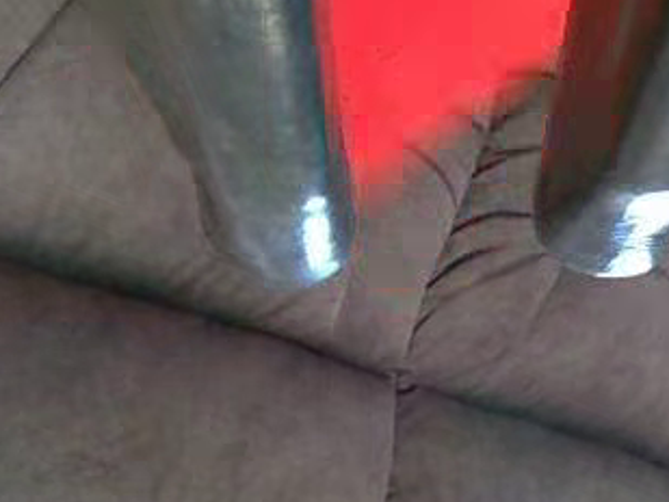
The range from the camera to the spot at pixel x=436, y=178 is 69.4 cm.
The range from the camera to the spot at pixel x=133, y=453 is 53.3 cm.
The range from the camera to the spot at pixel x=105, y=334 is 54.4 cm.
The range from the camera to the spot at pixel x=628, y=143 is 7.6 cm.
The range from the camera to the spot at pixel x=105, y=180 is 52.6 cm.
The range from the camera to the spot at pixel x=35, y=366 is 50.4 cm.
